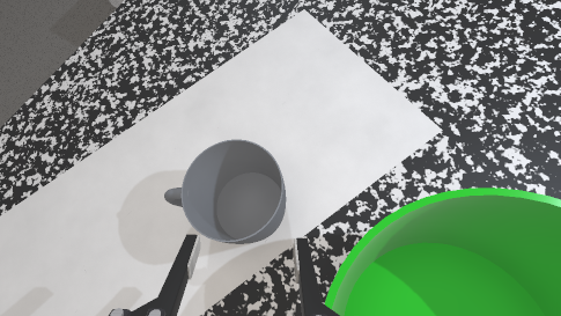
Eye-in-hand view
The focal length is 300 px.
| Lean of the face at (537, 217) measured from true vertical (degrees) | 4 |
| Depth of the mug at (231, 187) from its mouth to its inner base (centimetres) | 7 |
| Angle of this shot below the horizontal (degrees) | 68 |
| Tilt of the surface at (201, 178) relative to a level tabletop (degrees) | 86 |
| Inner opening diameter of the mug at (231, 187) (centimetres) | 8 |
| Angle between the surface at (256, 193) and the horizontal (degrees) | 0 |
